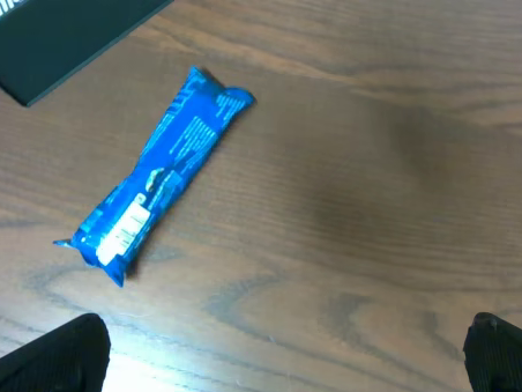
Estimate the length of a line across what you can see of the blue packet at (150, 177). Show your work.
Physical size ~ 16.9 cm
Endpoints: (88, 264), (218, 83)
Size in the image = sqrt((218 - 88)**2 + (264 - 83)**2) = 223 px
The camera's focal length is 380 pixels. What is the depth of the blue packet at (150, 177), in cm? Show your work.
Distance = focal length * physical size / size in the image = 380 * 16.9 / 223 = 28.8 cm
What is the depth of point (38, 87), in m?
0.317
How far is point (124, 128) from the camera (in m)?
0.322
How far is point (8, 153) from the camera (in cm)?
30.8
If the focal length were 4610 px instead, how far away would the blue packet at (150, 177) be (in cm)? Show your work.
Distance = focal length * physical size / size in the image = 4610 * 16.9 / 223 = 349.4 cm
